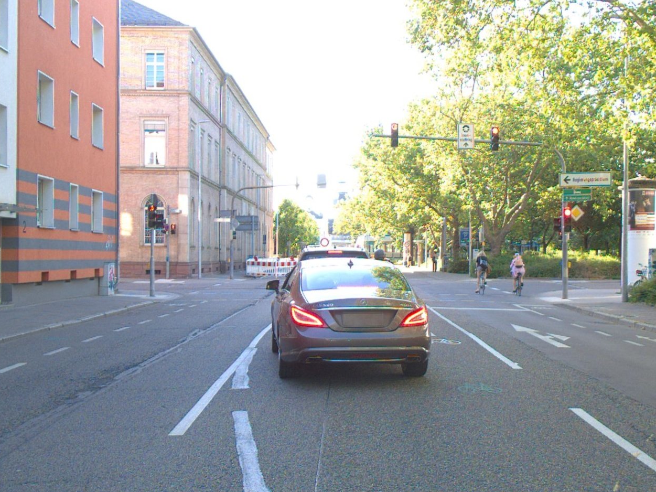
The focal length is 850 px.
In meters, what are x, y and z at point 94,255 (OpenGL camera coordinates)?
(-7.80, -0.29, -28.67)

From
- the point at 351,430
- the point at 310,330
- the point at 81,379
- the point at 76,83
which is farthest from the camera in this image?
the point at 76,83

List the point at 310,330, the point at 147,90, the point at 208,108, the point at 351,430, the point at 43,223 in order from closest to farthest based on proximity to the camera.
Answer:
the point at 351,430 < the point at 310,330 < the point at 43,223 < the point at 147,90 < the point at 208,108

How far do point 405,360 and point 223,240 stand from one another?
51455mm

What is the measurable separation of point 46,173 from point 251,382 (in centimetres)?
1601

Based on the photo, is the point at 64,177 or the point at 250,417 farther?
the point at 64,177

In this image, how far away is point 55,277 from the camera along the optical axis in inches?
980

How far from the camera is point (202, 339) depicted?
15564 mm

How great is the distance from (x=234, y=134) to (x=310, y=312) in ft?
191

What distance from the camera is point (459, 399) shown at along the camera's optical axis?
8930 millimetres

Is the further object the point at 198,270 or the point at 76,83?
the point at 198,270

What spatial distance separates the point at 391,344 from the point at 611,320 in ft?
43.8

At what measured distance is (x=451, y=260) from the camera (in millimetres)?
71370

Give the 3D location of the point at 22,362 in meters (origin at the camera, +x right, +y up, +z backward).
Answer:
(-4.41, -1.60, -12.40)

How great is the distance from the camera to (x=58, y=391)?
9817mm

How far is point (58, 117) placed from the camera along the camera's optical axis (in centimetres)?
2513

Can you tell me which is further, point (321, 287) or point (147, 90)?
point (147, 90)

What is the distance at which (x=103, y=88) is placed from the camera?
2965 cm

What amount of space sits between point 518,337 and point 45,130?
585 inches

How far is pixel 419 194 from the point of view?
72.7 meters

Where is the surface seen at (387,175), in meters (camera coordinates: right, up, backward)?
(5.29, 5.96, -74.82)

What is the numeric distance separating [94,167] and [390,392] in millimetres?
21403

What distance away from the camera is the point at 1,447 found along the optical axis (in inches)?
278
